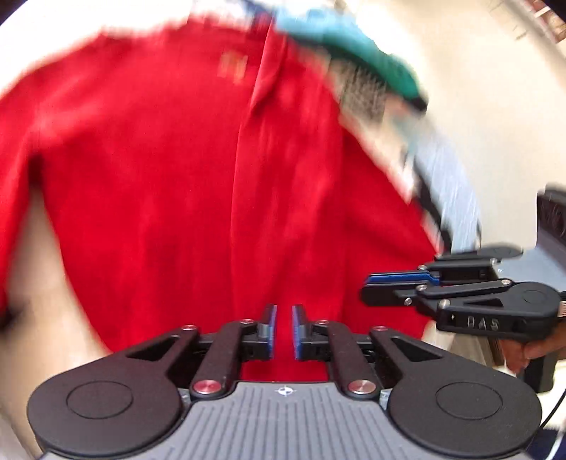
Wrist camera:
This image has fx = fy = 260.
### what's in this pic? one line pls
A wrist-view shot of a red garment laid out on a light surface, with a black gripper in front and another black device held in from the right.

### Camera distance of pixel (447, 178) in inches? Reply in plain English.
It's roughly 20.2in from the lens.

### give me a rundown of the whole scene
A bright red garment is spread over a pale surface, with a black gripper reaching in from the bottom edge. A second black device comes in from the right, with a person's hand near it. More cloth in teal and other colours sits toward the top, and the picture is a bit blurry.

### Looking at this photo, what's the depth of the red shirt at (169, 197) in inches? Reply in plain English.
Approximately 7.9in.

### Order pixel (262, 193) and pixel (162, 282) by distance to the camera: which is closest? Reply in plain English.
pixel (162, 282)

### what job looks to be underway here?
Someone seems to be handling a garment with hand-held grippers, maybe to fold or arrange it.

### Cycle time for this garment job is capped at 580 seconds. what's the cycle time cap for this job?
The cap is 580 seconds.

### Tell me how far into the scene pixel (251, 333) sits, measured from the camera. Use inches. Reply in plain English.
Maybe 4.0in.

